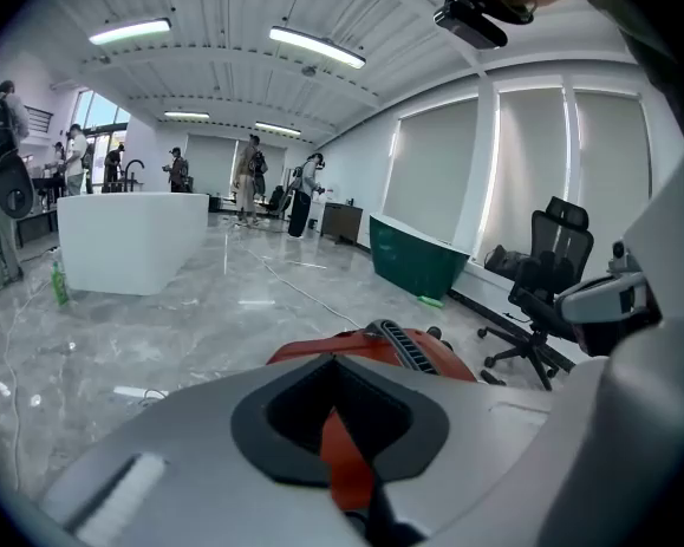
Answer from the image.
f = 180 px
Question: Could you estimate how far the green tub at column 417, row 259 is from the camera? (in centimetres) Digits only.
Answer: 156.1

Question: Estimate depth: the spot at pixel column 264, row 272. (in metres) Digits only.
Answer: 1.404

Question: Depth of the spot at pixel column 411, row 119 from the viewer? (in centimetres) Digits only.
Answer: 233.3

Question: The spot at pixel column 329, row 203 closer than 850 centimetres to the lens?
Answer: yes

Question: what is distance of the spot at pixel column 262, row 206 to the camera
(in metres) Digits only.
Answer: 5.538

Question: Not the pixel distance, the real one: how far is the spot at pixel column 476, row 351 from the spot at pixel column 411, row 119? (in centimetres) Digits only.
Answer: 338.9

